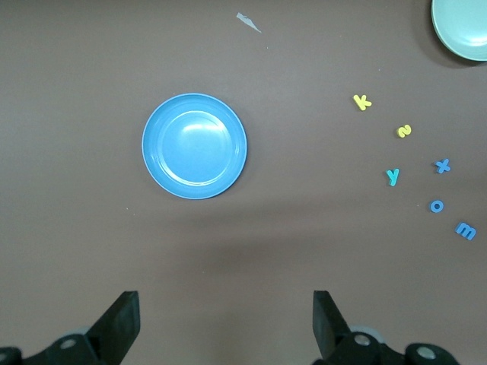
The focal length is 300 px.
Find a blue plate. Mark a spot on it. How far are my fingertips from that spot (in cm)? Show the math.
Where the fingertips would meet: pixel (227, 297), depth ≈ 16.4 cm
Blue plate: pixel (193, 137), depth ≈ 56.9 cm
Forward = object depth - fingertip depth = 56.9 - 16.4 = 40.5 cm
Right of the fingertips ≈ -9.0 cm
Down from the fingertips ≈ -15.6 cm
Distance = √(forward² + right² + down²) = √(40.5² + (-9.0)² + (-15.6)²) = 44.3 cm
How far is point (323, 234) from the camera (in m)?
0.598
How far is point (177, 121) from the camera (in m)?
0.565
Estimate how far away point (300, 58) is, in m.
0.553
